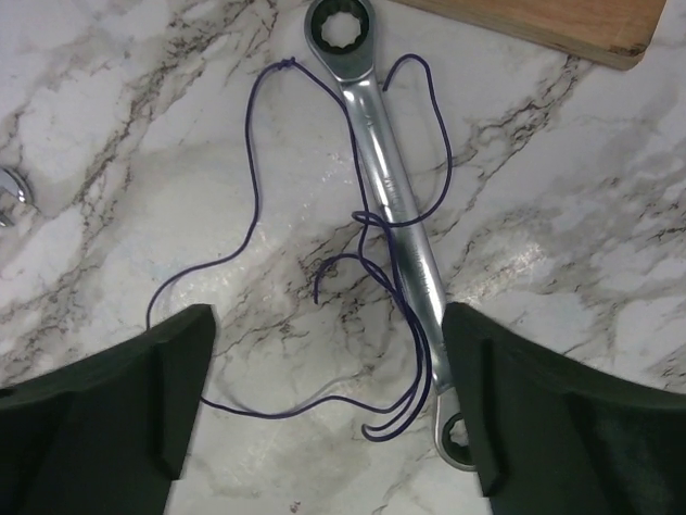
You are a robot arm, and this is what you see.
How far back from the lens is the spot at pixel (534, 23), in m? Its depth is about 0.180 metres.
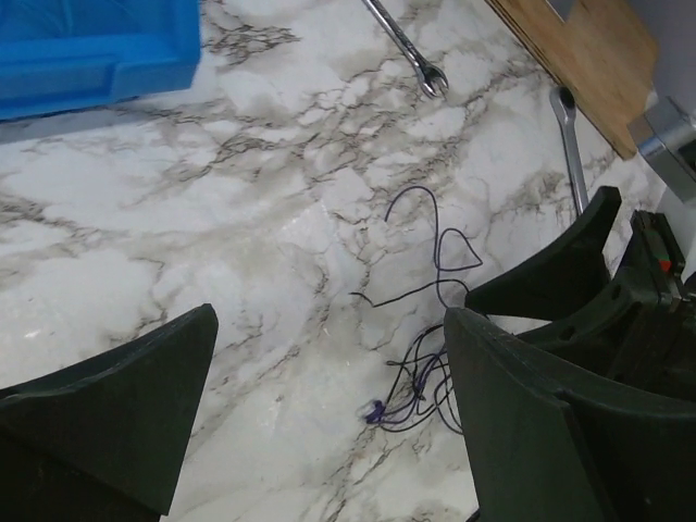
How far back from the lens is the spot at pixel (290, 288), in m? Its depth is about 0.274 metres.
